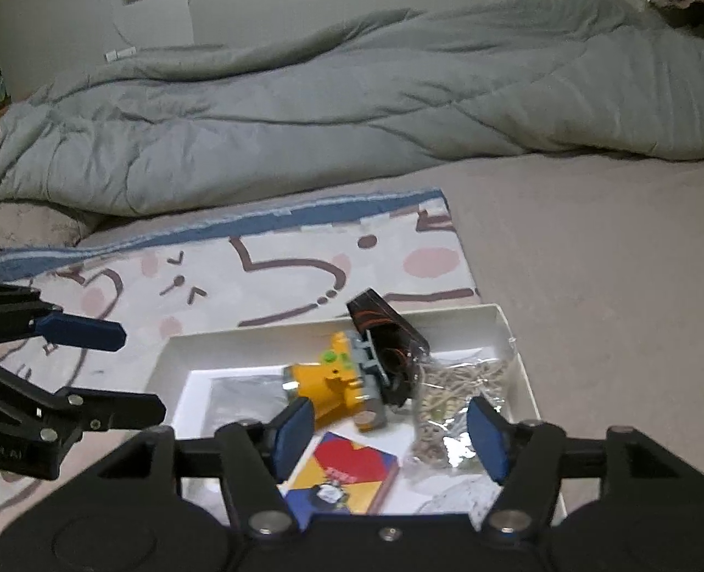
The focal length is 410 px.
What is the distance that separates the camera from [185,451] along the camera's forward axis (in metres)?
0.084

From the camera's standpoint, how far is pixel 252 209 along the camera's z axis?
2.147 feet

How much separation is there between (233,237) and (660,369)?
52.9cm

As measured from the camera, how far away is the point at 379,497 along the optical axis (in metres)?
0.248

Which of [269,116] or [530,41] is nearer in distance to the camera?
[269,116]

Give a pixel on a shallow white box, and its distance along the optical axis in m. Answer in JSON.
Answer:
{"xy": [501, 325], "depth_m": 0.326}

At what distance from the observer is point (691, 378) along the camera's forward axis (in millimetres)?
287

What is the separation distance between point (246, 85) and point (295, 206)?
33.6 centimetres

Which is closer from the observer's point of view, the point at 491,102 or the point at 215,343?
the point at 215,343

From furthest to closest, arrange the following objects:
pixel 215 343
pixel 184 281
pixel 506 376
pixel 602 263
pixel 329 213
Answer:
pixel 329 213 > pixel 184 281 > pixel 602 263 > pixel 215 343 > pixel 506 376

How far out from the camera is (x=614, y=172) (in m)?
0.605

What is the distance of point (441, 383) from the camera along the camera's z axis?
28.9 centimetres

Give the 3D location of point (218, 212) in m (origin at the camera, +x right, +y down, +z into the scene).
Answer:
(-0.234, -0.129, 0.680)

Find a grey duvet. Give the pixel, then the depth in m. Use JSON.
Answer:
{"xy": [358, 104], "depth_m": 0.654}

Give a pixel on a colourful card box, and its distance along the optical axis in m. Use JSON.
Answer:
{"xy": [347, 477], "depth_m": 0.260}

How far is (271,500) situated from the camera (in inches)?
2.39

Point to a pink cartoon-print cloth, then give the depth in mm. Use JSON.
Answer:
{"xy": [275, 263], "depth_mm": 496}

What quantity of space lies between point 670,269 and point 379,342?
0.395m

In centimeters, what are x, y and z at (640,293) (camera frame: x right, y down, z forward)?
(32.9, 0.6, 38.5)

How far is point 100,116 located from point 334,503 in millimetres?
898

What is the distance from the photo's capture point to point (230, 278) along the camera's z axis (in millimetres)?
485

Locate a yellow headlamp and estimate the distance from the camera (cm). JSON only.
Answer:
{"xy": [330, 384], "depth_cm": 30.0}
